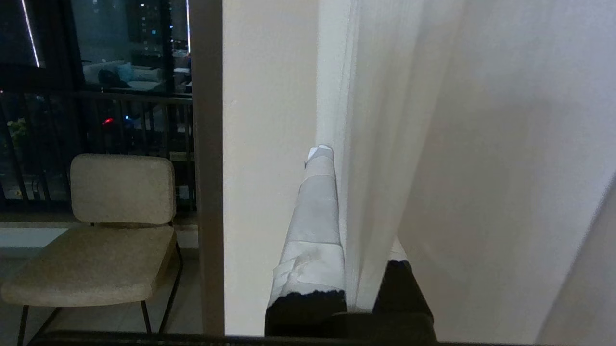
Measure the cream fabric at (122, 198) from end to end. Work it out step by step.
Actual size ≈ 36.8 cm
Edge pixels: (122, 222), (124, 155)
Size in pixels = √((124 - 122)² + (222 - 155)²) = 67 px
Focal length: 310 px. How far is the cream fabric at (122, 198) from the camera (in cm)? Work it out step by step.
Depth = focal length × actual size / size in pixels = 310 × 36.8 / 67 = 170.3 cm
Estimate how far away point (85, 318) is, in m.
1.56
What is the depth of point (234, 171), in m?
0.28
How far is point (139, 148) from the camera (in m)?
1.82
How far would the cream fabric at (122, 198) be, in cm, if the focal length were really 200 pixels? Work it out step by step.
Depth = focal length × actual size / size in pixels = 200 × 36.8 / 67 = 109.9 cm
